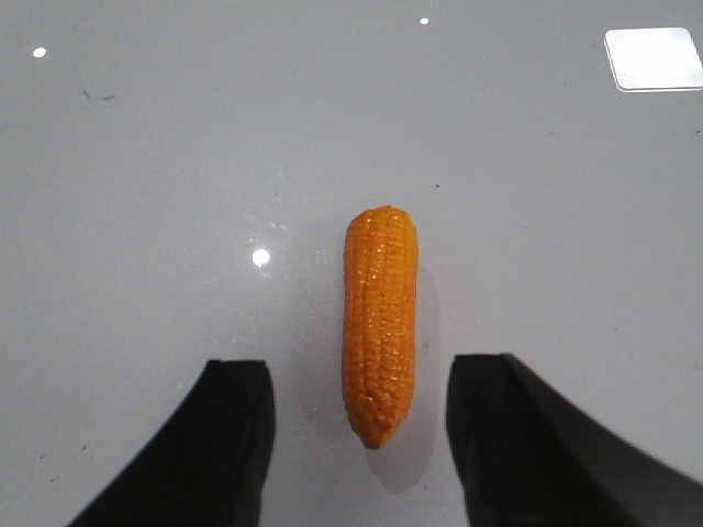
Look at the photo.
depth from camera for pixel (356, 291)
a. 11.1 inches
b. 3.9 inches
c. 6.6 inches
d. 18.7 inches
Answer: a. 11.1 inches
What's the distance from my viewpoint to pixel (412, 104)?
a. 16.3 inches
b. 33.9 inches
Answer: a. 16.3 inches
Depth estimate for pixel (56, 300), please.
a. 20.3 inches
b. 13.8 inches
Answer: b. 13.8 inches
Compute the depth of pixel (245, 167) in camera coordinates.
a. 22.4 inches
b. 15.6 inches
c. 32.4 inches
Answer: b. 15.6 inches
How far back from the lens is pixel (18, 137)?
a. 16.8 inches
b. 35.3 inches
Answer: a. 16.8 inches
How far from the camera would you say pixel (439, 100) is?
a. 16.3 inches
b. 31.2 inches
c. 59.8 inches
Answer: a. 16.3 inches
